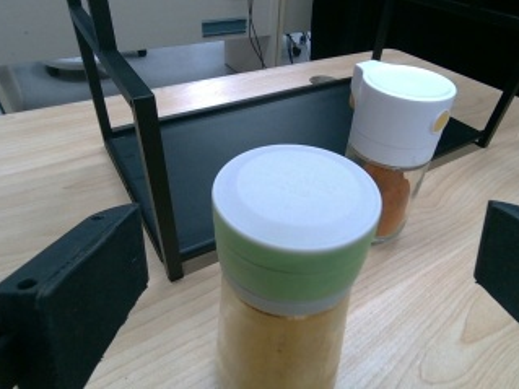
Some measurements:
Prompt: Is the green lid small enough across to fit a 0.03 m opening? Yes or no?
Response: No

